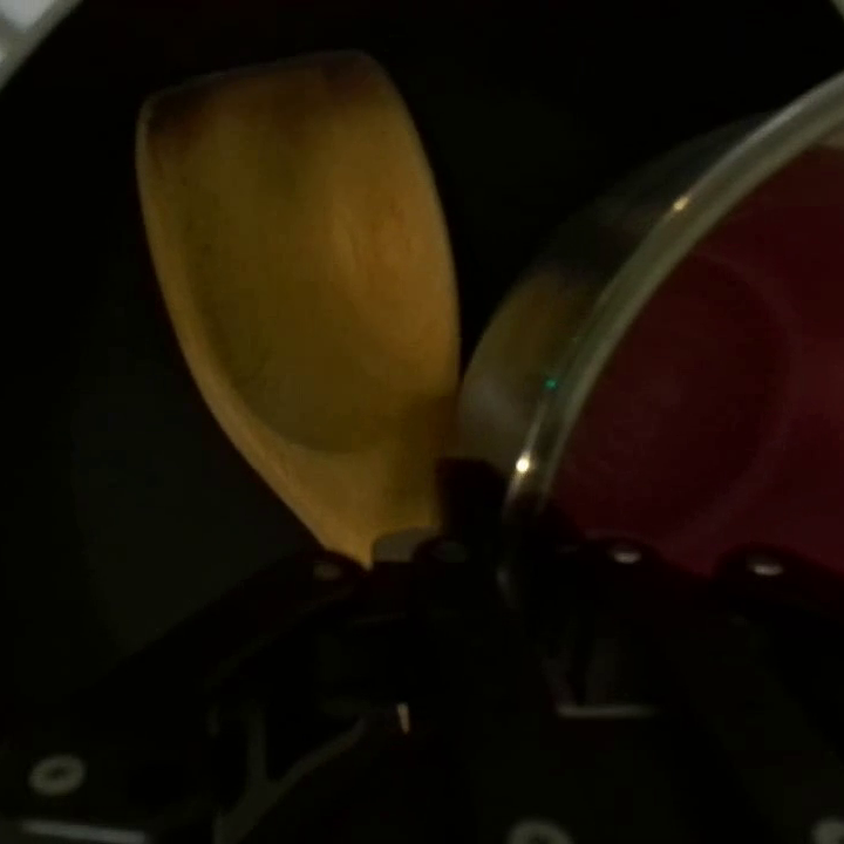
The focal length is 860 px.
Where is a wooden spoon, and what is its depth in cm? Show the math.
Pixel: (314, 258)
Endpoints: (181, 349), (454, 271)
Size in pixels = sqrt((454 - 181)**2 + (349 - 271)**2) = 284 px
Physical size ~ 7.2 cm
Depth = focal length * physical size / size in pixels = 860 * 7.2 / 284 = 21.8 cm
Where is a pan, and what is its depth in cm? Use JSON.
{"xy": [33, 457], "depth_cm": 20.3}
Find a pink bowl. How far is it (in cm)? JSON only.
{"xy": [842, 387], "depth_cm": 22.3}
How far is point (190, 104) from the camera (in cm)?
18.2
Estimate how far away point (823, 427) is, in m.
0.23
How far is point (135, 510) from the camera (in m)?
0.23
